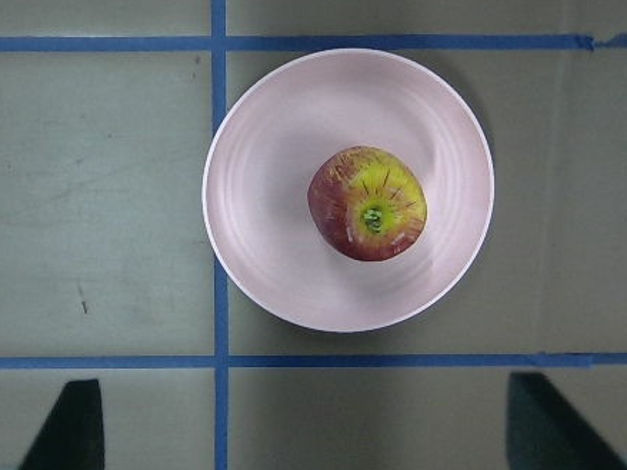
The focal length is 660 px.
Is it false that the plate at (332, 102) is smaller than the apple in real life?
Answer: yes
Suppose the apple exactly fills one box and the plate at (332, 102) exactly fills another. Which box holds the plate at (332, 102), the smaller box or the bigger box?
Answer: the bigger box
